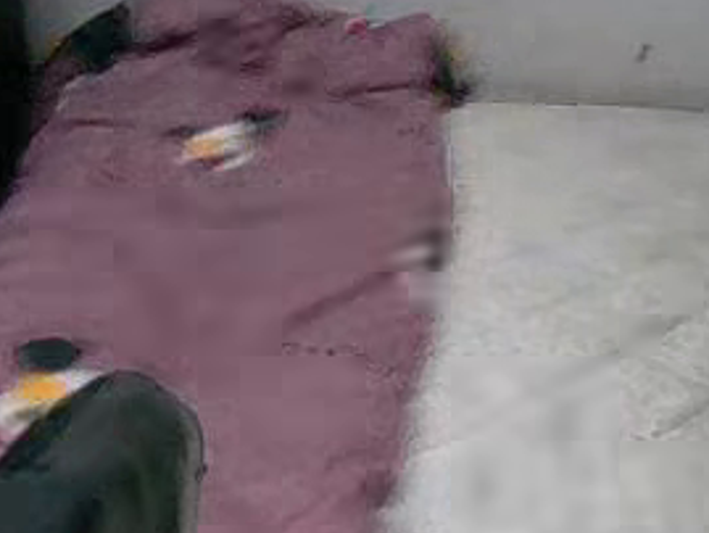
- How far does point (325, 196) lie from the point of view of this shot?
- It's roughly 1064 millimeters from the lens.
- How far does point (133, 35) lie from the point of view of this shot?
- It's roughly 1367 millimeters from the lens.
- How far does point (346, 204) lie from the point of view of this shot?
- It's roughly 1047 millimeters from the lens.
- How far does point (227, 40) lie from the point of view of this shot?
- It's roughly 1347 millimeters from the lens.
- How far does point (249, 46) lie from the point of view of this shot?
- It's roughly 1343 millimeters from the lens.
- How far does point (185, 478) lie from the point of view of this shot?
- It's roughly 98 millimeters from the lens.
